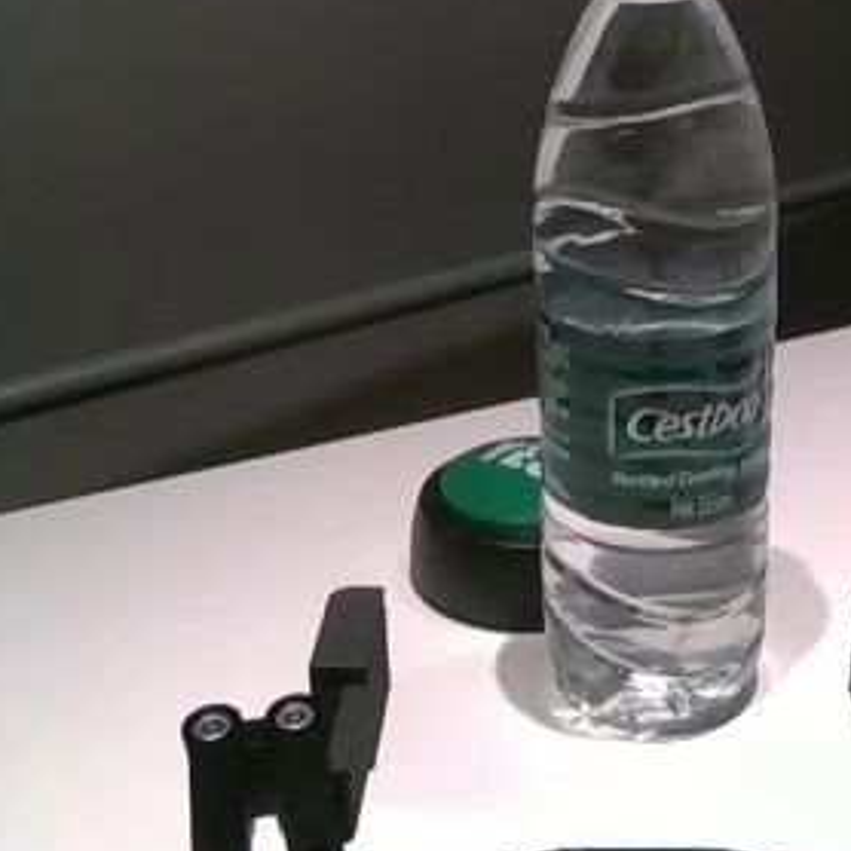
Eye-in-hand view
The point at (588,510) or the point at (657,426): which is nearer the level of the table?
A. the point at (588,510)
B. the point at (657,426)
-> A
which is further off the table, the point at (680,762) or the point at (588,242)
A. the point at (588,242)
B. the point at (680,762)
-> A
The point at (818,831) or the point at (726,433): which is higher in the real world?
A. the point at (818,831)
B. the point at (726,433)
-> B
